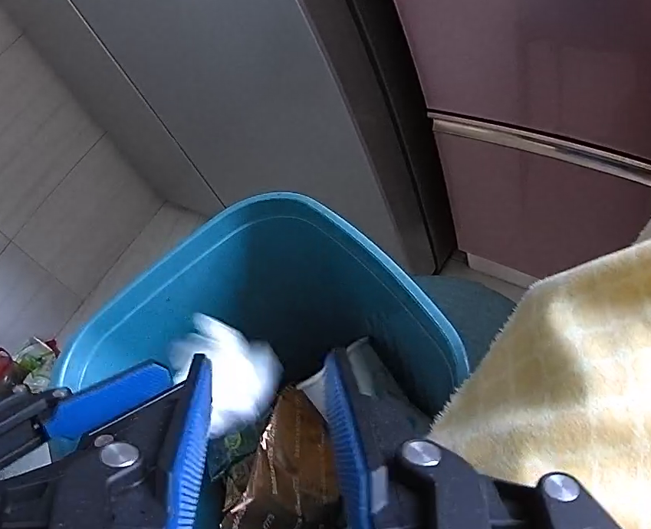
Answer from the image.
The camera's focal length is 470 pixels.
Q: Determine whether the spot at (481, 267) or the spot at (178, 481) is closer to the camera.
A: Closer: the spot at (178, 481)
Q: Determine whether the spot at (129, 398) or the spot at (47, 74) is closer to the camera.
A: Closer: the spot at (129, 398)
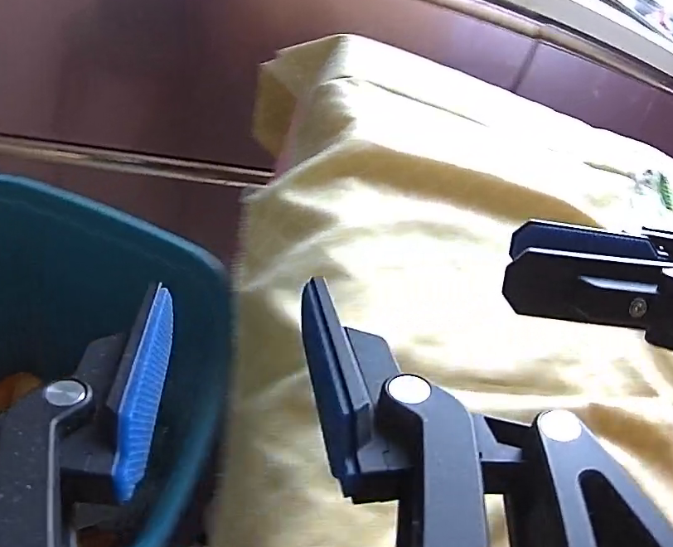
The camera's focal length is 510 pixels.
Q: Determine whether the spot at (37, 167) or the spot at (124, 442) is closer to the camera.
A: Closer: the spot at (124, 442)
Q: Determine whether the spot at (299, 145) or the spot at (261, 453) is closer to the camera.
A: Closer: the spot at (261, 453)
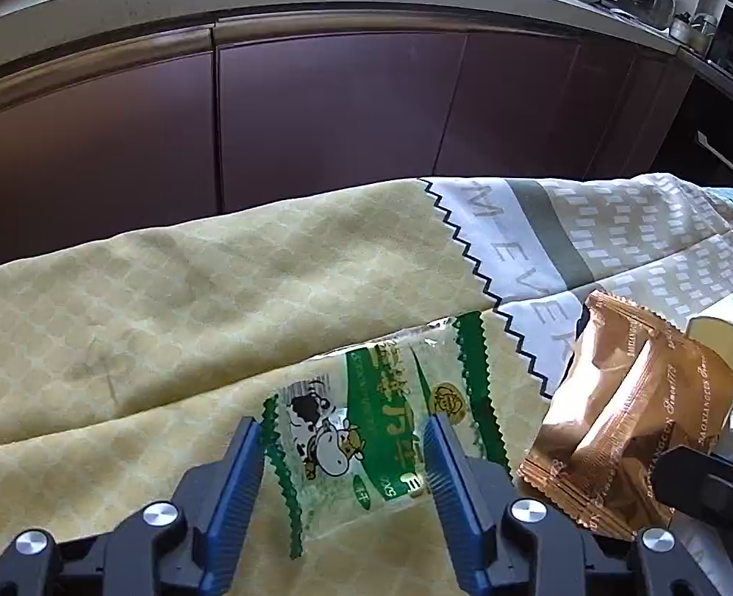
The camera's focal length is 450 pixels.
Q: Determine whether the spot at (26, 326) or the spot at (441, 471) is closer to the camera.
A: Closer: the spot at (441, 471)
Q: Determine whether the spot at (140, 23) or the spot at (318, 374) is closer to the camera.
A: Closer: the spot at (318, 374)
